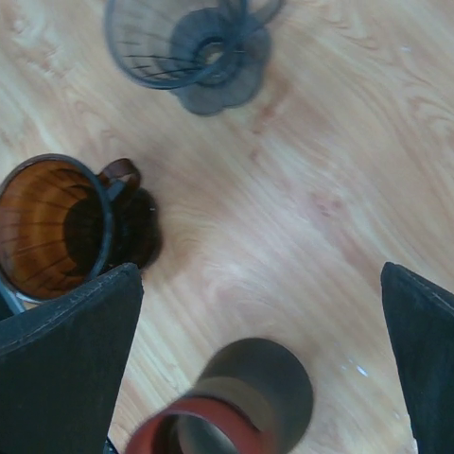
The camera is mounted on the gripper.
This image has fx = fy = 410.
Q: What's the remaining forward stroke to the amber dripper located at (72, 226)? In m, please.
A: 0.134 m
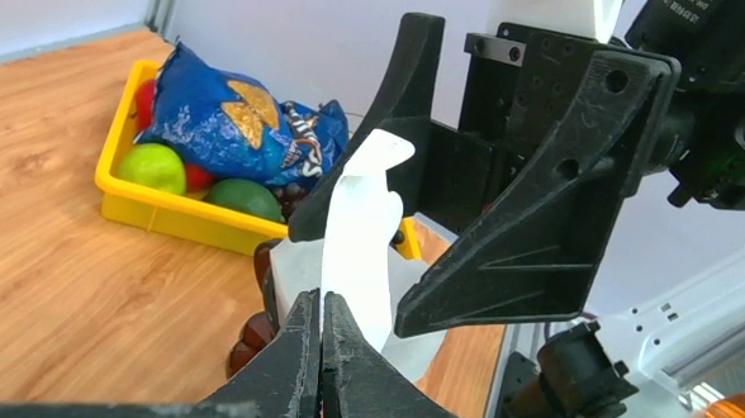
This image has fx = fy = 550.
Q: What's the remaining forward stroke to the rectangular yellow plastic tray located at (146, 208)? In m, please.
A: 0.290 m
